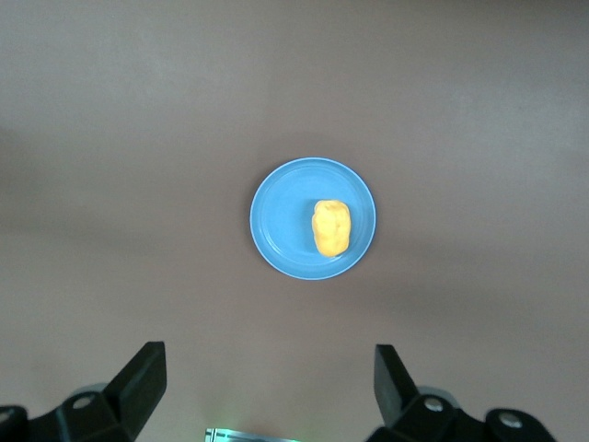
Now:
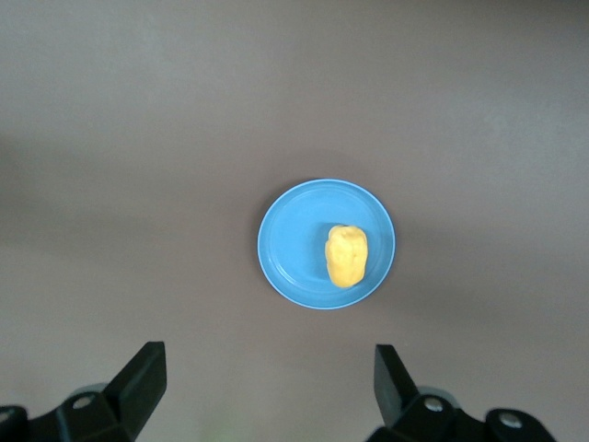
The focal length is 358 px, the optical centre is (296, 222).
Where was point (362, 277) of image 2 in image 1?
[346, 247]
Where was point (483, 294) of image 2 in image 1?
[461, 261]
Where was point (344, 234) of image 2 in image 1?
[328, 206]
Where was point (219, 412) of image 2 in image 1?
[221, 385]
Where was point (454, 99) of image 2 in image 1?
[422, 81]
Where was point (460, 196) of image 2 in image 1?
[434, 170]
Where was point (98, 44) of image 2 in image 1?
[101, 45]
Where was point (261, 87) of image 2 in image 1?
[248, 78]
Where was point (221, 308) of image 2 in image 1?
[219, 284]
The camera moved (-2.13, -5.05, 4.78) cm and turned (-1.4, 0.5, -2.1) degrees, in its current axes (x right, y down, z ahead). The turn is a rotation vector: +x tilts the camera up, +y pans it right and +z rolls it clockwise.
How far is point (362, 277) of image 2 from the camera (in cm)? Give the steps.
Match in image 1: (346, 247)
Lens distortion: small
Without the rotation = (346, 247) rotated by (1.4, -0.5, 2.1) degrees = (342, 240)
Disparity in y = 240 - 277 = -37 px
Pixels from centre = 240 - 222 = 18 px
Depth = (focal length * move down - pixels from centre * move ahead) / disparity = (358 * (-5.05) - 18 * 4.78) / (-37) = (-1807.9 - 86.04) / (-37) = -1893.94 / (-37) = 51.2 cm
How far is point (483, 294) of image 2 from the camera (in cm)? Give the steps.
Match in image 1: (461, 261)
Lens distortion: small
Without the rotation = (461, 261) rotated by (1.4, -0.5, 2.1) degrees = (455, 258)
Disparity in y = 258 - 294 = -36 px
Pixels from centre = 258 - 222 = 36 px
Depth = (focal length * move down - pixels from centre * move ahead) / disparity = (358 * (-5.05) - 36 * 4.78) / (-36) = (-1807.9 - 172.08) / (-36) = -1979.98 / (-36) = 55.0 cm
